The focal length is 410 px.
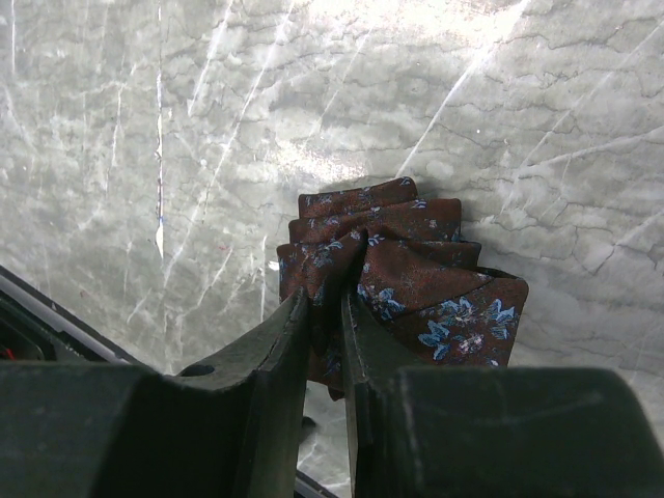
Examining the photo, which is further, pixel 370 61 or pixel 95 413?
pixel 370 61

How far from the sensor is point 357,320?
110 millimetres

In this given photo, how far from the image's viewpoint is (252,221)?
0.207 meters

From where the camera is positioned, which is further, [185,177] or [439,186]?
[185,177]

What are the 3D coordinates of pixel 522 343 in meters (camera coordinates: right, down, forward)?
(0.071, 0.038, 0.158)

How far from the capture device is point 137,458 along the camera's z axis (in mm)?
33

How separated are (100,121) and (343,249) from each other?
0.195 metres

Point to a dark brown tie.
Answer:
(415, 270)

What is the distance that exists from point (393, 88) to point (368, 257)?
0.067m

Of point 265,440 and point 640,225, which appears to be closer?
point 265,440

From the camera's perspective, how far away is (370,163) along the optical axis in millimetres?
166

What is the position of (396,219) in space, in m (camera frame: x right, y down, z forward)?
(0.020, -0.009, 0.142)

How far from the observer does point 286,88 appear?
0.571 ft

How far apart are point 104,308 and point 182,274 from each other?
0.109 metres

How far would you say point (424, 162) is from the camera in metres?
0.155

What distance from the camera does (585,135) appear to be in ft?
0.418

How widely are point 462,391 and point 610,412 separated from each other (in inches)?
0.45

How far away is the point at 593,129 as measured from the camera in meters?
0.126
